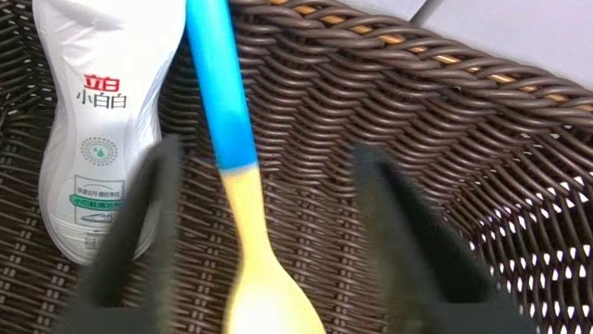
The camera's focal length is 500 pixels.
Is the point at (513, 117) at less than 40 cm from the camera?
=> Yes.
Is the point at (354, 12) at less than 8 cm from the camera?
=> No.
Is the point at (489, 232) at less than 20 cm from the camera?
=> No.
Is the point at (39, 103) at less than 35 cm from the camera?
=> Yes.
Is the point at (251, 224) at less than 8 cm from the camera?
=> No.
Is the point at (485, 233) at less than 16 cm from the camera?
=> No.
